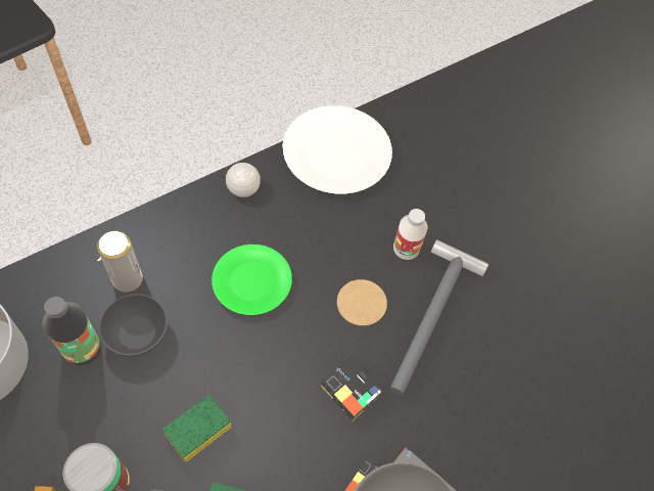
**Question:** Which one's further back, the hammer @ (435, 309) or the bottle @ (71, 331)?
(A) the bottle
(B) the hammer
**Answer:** B

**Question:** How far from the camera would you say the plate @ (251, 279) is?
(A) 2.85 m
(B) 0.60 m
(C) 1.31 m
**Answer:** C

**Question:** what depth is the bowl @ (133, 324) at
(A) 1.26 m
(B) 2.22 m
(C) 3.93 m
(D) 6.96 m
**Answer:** A

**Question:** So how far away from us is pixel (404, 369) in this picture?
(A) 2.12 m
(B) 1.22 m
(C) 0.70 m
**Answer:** B

